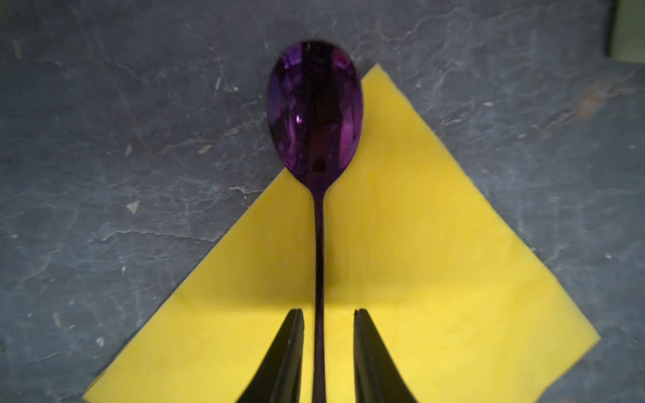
Please estimate how far the yellow napkin located at x=418, y=272 lies from the surface at x=495, y=345. I need it in inches.
Answer:
2.5 in
I'd like the distance from the camera to the spoon located at x=316, y=108. I need it in inches.
Answer:
3.3 in
Which sits closer to the camera, the surface at x=284, y=297 or the surface at x=290, y=154, in this frame?
Answer:
the surface at x=290, y=154
From the camera, how far is the yellow napkin located at x=418, y=272? I need it in inches.
Answer:
4.6 in
How far is the surface at x=556, y=52 from where the picture was taken? I need it in inches.
Answer:
4.3 in
